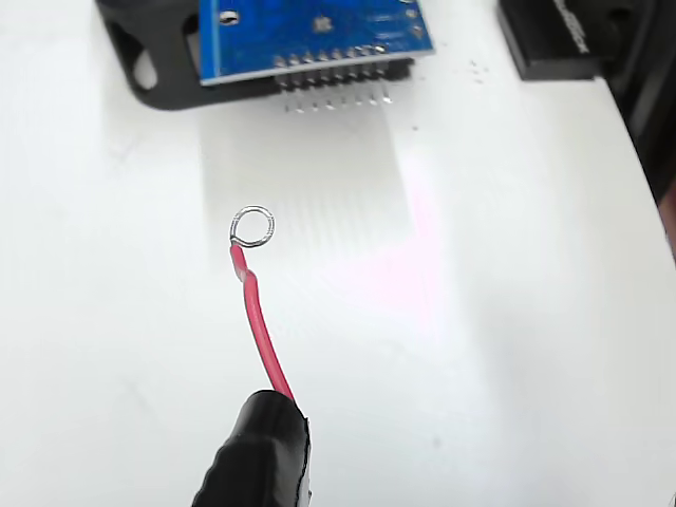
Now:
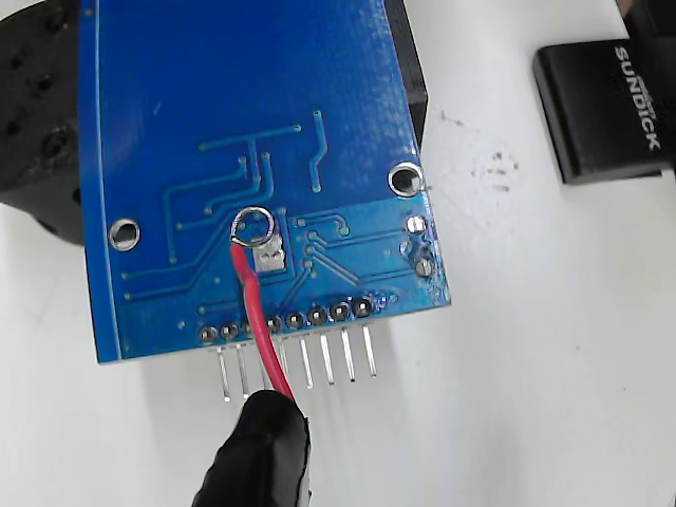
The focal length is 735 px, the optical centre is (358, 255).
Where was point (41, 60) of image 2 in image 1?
out of view
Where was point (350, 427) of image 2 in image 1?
[363, 221]
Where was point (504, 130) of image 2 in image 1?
[477, 49]
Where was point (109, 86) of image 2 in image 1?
out of view
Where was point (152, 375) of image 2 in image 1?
[211, 188]
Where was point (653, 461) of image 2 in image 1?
[608, 264]
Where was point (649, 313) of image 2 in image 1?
[591, 161]
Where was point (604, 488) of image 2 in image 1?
[569, 280]
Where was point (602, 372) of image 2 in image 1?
[557, 196]
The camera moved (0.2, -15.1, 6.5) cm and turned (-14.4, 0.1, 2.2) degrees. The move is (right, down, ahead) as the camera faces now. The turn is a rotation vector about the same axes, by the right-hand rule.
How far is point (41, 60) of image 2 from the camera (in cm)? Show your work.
Same point in image 1: out of view, so can't triangulate
Depth by eye ≈ 19.6 cm
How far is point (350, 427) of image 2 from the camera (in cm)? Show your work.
Same point in image 1: (363, 221)
Lens distortion: small
Without the rotation = (363, 221) rotated by (14.4, -0.1, -2.2) degrees = (357, 30)
Parallax in y = 30 − 427 = -397 px
Pixels from centre = 30 − 255 = -225 px
Depth = (focal length × move down − pixels from centre × move ahead) / parallax = (735 × (-15.1) − (-225) × 6.5) / (-397) = (-11098.5 − (-1462.5)) / (-397) = -9636 / (-397) = 24.3 cm
